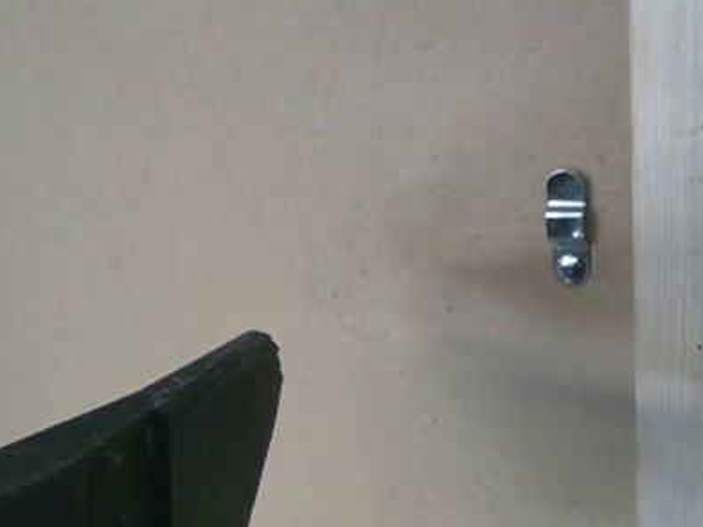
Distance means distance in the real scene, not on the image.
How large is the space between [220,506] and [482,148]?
8.3 centimetres

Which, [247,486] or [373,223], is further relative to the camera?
[373,223]

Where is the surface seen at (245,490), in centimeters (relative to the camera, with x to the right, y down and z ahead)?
(-1.7, 3.8, 13.6)

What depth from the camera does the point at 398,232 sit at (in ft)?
0.587

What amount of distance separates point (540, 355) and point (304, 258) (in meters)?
0.065

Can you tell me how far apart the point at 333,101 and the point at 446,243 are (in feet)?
0.133

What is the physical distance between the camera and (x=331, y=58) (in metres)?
0.175

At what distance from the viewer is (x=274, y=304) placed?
0.211 m

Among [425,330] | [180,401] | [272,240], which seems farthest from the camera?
[272,240]

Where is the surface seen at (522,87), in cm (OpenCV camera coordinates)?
(3.3, -3.4, 14.9)

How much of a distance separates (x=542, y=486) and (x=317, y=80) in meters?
0.106

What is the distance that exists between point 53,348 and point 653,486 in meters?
0.205

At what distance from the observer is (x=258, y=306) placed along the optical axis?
21.5 centimetres

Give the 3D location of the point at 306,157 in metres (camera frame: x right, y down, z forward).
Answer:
(-0.010, -0.025, 0.189)

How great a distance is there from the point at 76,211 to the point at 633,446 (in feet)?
0.575

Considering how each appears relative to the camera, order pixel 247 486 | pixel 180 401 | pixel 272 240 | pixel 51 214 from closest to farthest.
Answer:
1. pixel 180 401
2. pixel 247 486
3. pixel 272 240
4. pixel 51 214

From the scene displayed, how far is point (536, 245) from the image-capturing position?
0.514 ft

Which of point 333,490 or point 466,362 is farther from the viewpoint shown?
point 333,490

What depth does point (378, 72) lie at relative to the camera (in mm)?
169

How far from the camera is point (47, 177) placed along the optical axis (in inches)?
9.96

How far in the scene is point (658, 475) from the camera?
0.483ft

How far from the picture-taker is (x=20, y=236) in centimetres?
27.1

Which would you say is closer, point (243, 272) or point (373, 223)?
point (373, 223)
